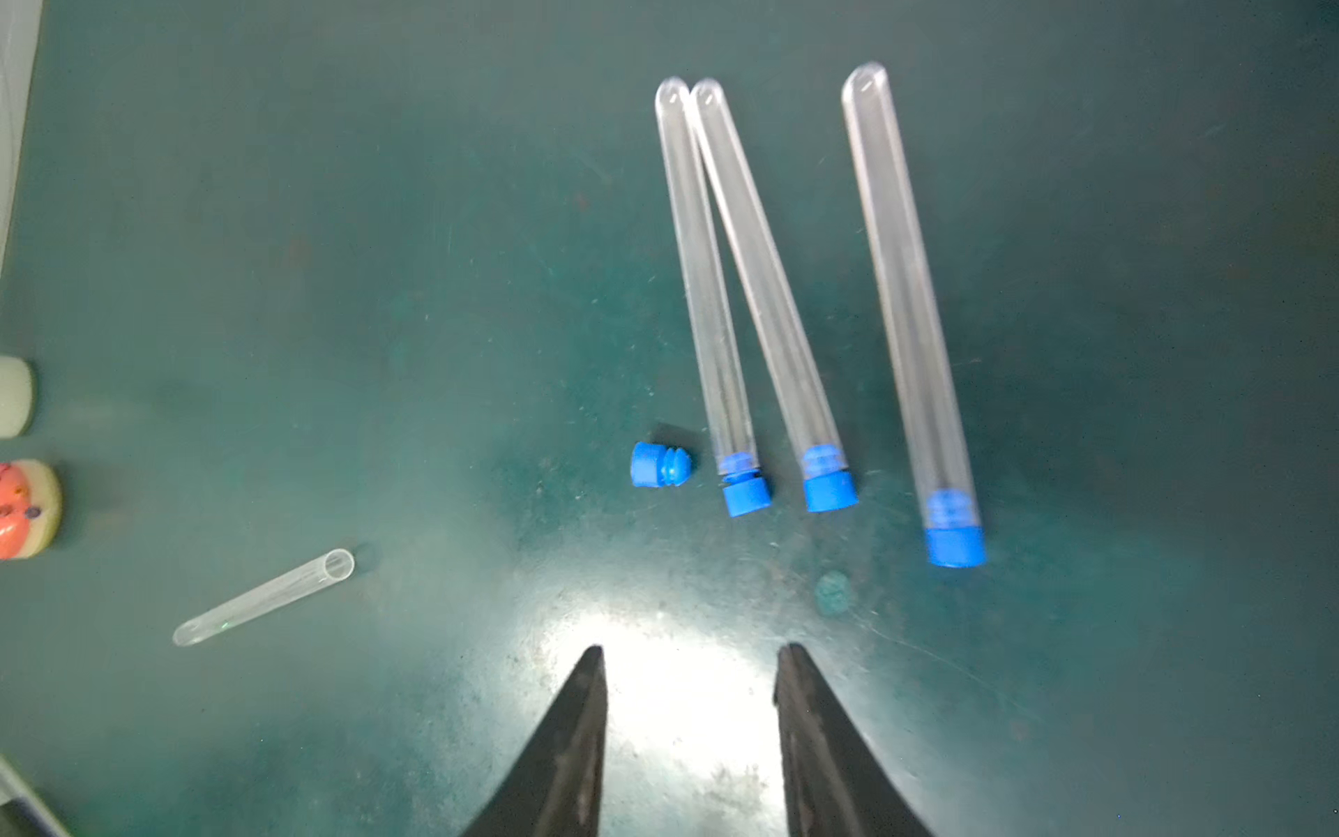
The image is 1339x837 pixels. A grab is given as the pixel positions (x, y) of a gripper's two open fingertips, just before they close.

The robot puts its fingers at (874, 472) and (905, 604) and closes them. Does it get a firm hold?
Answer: No

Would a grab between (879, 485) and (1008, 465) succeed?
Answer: No

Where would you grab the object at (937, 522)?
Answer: [[913, 605], [990, 442]]

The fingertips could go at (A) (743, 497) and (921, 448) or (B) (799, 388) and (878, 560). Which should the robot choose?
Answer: B

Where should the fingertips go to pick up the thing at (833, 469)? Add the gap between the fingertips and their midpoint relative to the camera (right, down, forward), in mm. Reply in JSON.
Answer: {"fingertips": [[804, 402], [846, 552]], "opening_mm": 50, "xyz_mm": [49, 22, 166]}

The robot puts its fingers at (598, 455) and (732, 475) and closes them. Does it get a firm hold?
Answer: No

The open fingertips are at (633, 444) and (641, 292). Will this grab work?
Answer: No

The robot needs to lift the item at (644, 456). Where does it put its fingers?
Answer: [[665, 515], [667, 414]]

